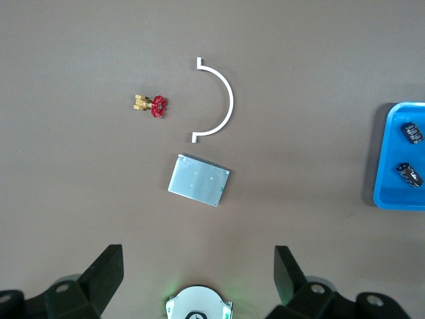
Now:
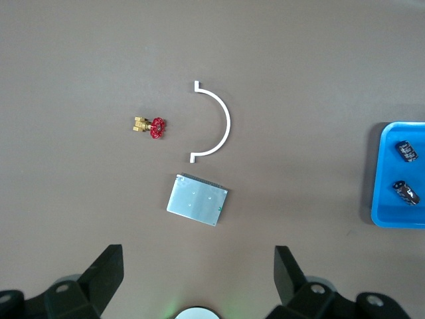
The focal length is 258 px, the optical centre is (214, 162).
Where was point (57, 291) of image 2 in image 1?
on the gripper
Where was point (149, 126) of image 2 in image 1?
[150, 105]
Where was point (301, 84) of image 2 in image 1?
[307, 61]
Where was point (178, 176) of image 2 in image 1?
[179, 156]
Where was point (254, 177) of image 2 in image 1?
[256, 158]
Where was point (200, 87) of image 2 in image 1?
[202, 64]
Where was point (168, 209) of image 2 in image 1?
[169, 189]
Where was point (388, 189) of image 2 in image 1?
[392, 171]
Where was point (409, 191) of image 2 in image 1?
[412, 173]
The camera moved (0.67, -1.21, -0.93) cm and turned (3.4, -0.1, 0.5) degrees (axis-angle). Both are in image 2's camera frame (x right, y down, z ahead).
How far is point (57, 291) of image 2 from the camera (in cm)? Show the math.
Match in image 1: it moves with the camera, so can't triangulate
Estimated depth ≈ 10.2 cm
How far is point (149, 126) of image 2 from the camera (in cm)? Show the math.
Match in image 1: (150, 105)
Lens distortion: small
Without the rotation = (150, 105) rotated by (-3.4, 0.1, -0.5) degrees = (151, 121)
Parallax in y = 121 - 126 = -5 px, too small to triangulate
Estimated depth ≈ 62.7 cm
